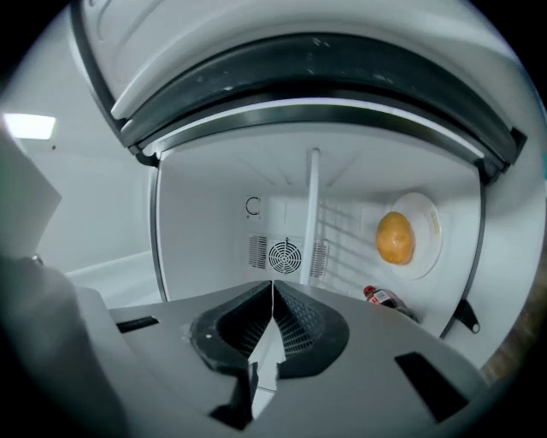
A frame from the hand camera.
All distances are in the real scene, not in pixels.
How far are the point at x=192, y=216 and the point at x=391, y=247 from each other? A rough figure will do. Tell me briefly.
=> I get 33 cm.
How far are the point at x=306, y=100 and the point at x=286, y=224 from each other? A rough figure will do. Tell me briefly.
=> I get 26 cm.
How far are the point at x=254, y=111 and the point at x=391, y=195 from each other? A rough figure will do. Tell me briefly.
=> I get 31 cm.
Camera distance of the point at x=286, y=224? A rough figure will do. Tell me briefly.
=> Its depth is about 30 cm.
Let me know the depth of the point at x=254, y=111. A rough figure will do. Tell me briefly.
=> It's 8 cm away.
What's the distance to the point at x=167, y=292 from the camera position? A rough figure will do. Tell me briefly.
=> Approximately 15 cm.
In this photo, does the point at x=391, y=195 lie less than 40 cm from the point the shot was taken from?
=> Yes
